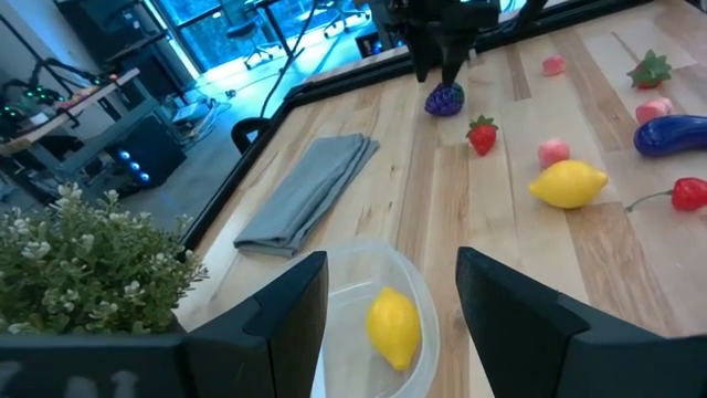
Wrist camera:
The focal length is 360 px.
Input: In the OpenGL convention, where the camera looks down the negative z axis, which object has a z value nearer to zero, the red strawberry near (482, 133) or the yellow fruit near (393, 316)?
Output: the yellow fruit
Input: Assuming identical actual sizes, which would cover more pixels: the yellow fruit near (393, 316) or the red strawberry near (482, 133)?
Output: the yellow fruit
